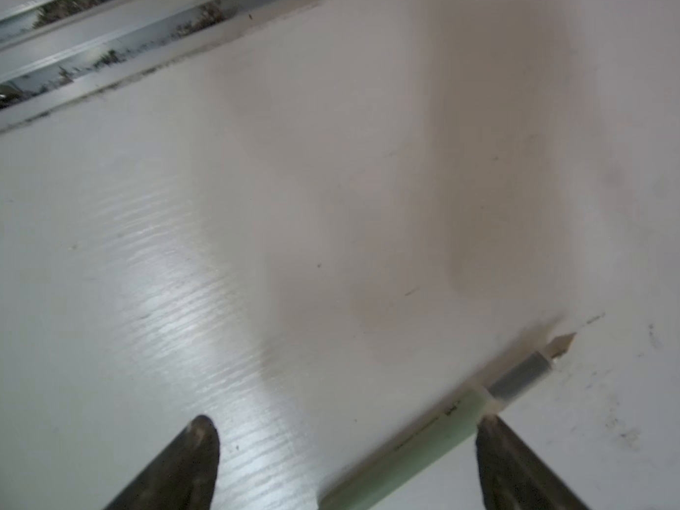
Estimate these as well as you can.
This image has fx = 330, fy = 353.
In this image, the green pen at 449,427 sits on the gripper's right.
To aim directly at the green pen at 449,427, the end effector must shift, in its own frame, down.
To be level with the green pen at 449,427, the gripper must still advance 1.0 in.
